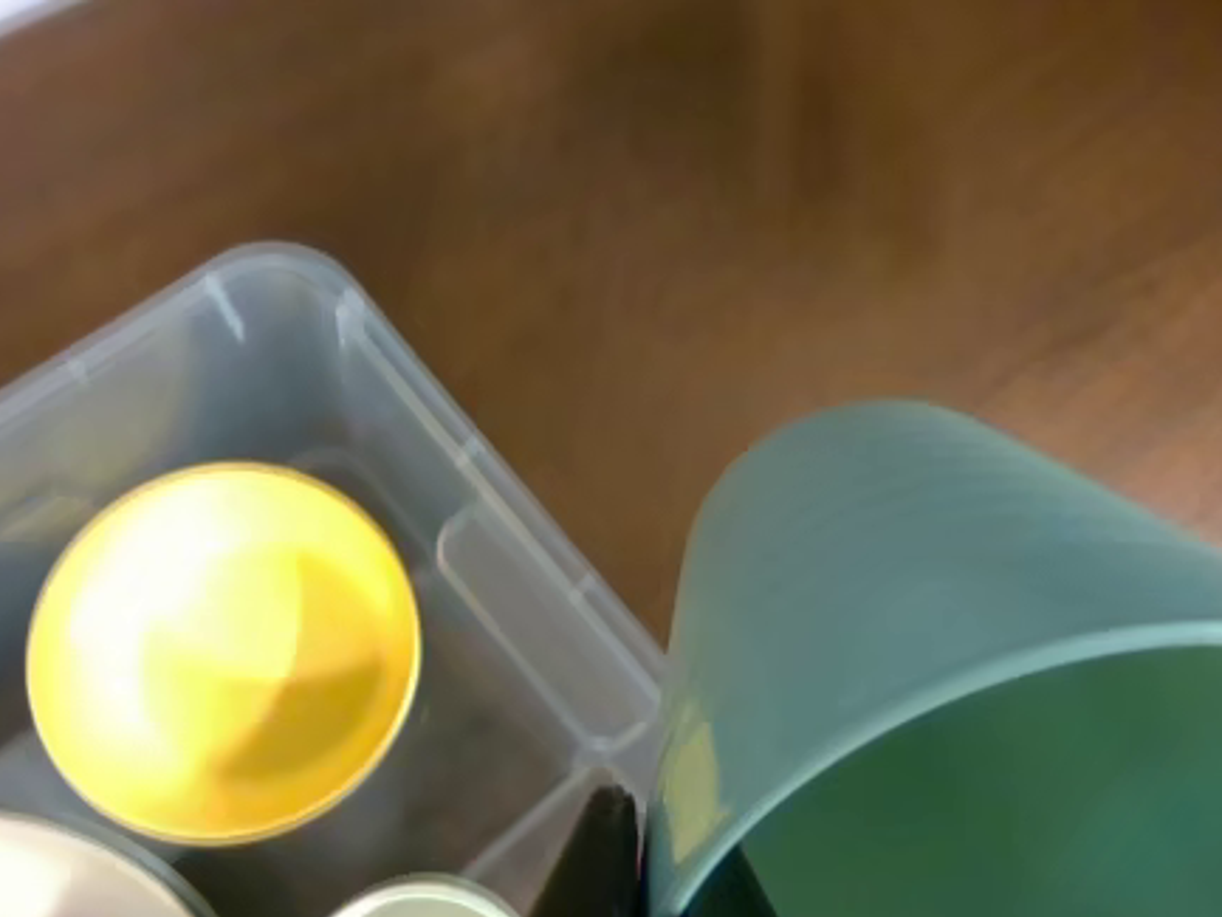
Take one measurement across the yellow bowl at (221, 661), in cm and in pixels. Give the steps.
Real size: about 12.2 cm
Edge pixels: (224, 464), (224, 842)
Size in pixels = 842 - 464 = 378 px
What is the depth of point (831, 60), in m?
0.493
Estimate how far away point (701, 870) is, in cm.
7.2
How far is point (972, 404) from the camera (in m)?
0.455
